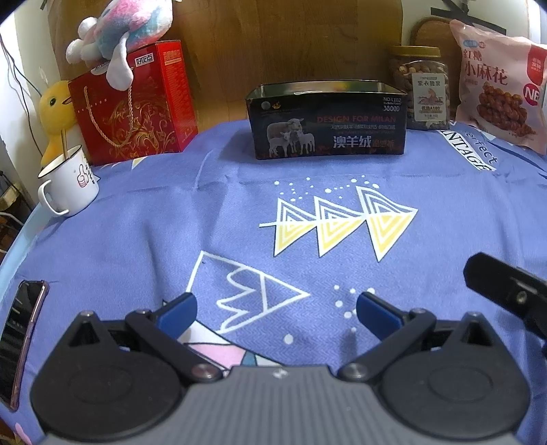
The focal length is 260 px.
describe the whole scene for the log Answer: A table is covered with a blue cloth printed with white and yellow triangle shapes, and its middle is mostly clear. Along the back are a red box, a dark open-topped box with an animal picture, a lidded jar and a printed bag, with a white mug on the left. Black gripper fingers reach in from the bottom edge.
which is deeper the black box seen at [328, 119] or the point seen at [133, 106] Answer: the point seen at [133, 106]
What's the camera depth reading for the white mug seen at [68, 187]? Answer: approx. 0.270 m
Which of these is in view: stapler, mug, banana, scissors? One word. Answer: Mug
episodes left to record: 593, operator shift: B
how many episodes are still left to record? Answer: There are 593 episodes left to record.
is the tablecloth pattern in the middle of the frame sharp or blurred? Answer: It's sharp, with the triangle outlines clearly defined.
